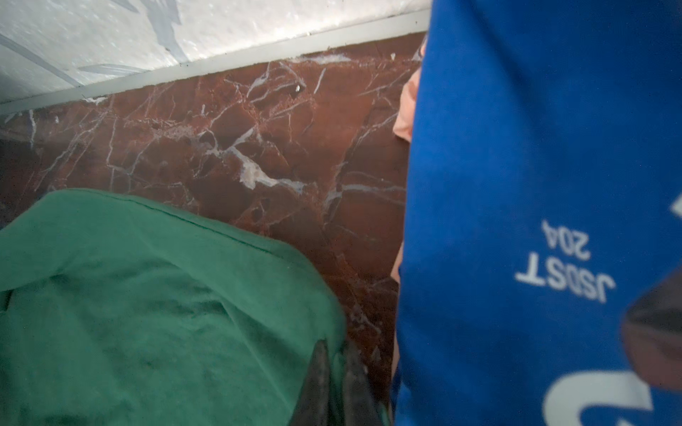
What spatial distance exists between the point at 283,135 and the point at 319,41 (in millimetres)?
92

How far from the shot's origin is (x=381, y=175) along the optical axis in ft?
0.57

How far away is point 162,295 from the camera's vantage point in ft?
0.66

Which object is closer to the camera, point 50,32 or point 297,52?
point 297,52

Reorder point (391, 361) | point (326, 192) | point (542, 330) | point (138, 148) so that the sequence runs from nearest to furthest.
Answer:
point (542, 330), point (391, 361), point (326, 192), point (138, 148)

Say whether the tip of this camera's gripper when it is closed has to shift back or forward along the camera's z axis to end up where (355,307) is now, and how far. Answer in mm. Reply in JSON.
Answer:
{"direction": "forward", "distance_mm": 70}

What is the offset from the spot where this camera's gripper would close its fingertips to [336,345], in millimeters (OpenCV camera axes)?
(3, -2, 1)

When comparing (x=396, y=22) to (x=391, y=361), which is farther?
(x=396, y=22)

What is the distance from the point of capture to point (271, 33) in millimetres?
240

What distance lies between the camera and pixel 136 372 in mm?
202

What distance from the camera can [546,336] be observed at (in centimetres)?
6.2

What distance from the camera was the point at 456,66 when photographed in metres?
0.07

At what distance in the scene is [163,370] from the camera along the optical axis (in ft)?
0.64

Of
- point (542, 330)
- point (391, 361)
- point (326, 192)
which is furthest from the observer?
point (326, 192)

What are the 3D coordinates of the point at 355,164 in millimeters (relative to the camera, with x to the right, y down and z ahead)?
(17, -35, 181)

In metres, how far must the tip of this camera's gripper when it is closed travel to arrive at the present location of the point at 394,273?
0.07

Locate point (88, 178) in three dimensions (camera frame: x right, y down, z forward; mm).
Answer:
(-285, -40, 280)

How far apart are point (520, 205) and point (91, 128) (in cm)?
42.5

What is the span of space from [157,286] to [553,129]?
0.849ft

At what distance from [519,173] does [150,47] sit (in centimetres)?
36.9

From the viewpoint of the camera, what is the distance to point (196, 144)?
235 millimetres

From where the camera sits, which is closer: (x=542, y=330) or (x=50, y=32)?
(x=542, y=330)

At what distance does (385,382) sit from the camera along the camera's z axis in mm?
153

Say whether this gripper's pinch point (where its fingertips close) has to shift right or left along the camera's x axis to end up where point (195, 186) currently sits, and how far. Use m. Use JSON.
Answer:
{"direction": "left", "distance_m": 0.128}

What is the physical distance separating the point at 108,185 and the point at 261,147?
7.72 inches

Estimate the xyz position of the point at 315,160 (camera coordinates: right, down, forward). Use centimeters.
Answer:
(-1.3, -4.0, 19.2)

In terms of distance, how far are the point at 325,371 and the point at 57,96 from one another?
52.7cm
